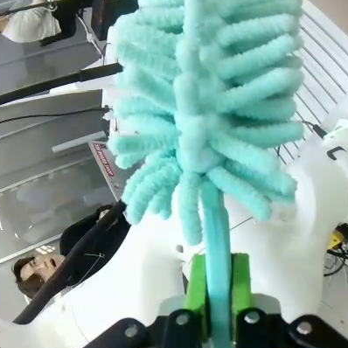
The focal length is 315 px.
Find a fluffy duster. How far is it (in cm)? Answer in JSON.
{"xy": [203, 98], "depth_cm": 9.9}
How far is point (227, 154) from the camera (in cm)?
10.2
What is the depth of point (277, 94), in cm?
10.5
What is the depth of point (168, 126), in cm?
10.6
